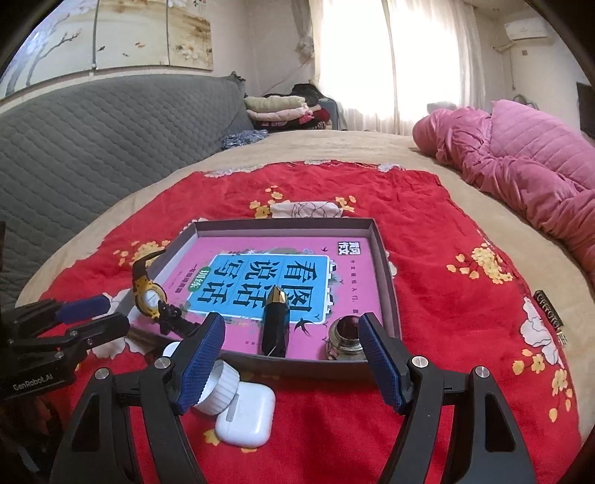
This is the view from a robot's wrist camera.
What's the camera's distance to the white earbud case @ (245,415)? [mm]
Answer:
It's about 143 millimeters away.
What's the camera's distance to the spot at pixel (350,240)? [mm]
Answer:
It's about 335 millimeters away.
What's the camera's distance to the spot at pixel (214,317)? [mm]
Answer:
It's about 106 millimeters away.
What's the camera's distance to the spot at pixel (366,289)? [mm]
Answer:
It's about 250 millimeters away.
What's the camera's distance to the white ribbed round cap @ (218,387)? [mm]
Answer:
It's about 145 millimeters away.
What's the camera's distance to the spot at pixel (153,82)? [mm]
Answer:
It's about 729 millimeters away.
